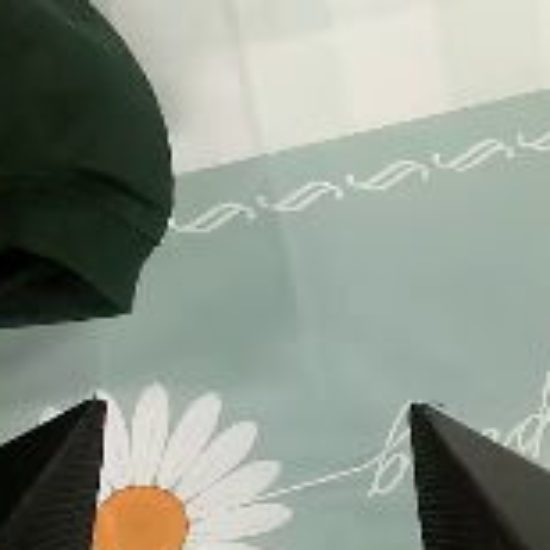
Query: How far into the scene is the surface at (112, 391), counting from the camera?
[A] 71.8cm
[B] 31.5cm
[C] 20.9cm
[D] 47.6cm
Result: [B]
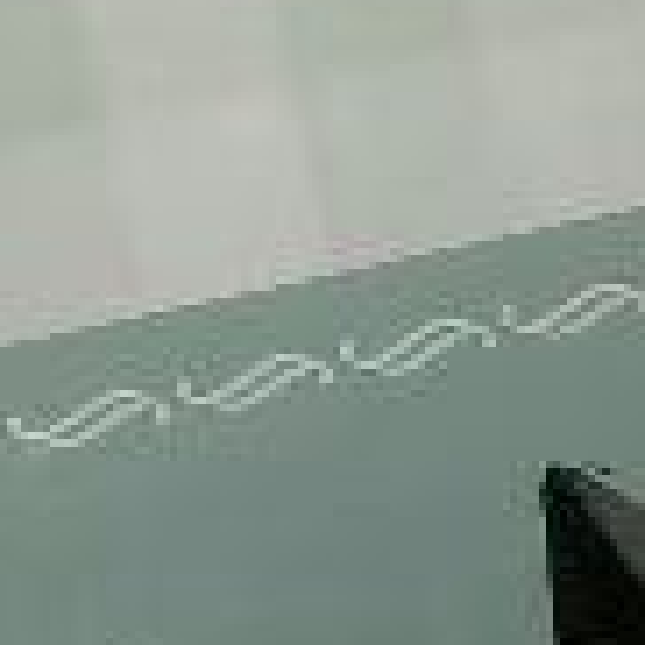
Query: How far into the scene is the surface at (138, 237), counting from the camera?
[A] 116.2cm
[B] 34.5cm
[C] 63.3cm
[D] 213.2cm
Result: [B]
